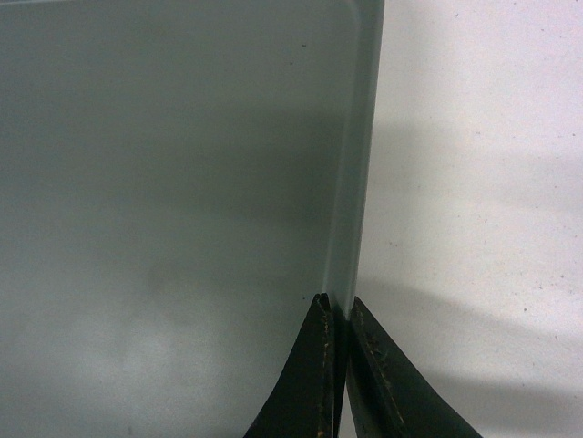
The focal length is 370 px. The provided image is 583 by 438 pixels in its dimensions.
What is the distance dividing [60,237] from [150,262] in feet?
0.118

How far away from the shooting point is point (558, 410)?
10.5 cm

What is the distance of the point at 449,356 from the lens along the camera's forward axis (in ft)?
0.374

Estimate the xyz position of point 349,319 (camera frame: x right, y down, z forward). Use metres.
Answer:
(0.012, 0.022, 0.087)

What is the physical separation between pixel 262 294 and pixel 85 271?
2.40 inches

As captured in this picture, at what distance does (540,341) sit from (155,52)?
169 millimetres

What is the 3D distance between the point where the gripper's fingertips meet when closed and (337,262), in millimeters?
17

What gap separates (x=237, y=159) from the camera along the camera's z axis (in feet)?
0.409

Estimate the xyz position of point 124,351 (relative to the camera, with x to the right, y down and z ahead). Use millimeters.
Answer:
(-54, 38, 111)

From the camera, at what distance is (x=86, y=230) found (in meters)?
0.124

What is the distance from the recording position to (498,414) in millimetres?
108

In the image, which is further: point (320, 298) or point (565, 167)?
point (565, 167)

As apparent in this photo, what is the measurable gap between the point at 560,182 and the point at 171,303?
0.132 m

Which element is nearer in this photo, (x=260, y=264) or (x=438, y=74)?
(x=260, y=264)

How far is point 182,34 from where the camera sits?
5.56 inches

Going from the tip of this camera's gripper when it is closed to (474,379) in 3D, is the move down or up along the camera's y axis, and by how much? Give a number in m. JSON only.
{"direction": "down", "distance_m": 0.024}

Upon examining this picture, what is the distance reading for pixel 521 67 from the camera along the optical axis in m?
0.133

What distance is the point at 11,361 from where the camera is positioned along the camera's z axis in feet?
0.385

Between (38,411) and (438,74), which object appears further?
(438,74)

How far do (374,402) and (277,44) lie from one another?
0.122 m

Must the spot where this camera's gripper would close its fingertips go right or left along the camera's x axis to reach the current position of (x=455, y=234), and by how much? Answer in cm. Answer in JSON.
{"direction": "right", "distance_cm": 4.3}

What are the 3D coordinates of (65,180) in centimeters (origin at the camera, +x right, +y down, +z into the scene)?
(-8.5, -1.7, 13.2)

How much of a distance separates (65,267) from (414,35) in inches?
5.85

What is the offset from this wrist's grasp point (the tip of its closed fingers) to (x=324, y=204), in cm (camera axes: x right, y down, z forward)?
(-0.1, -3.0, 1.8)

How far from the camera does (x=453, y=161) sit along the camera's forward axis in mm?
129
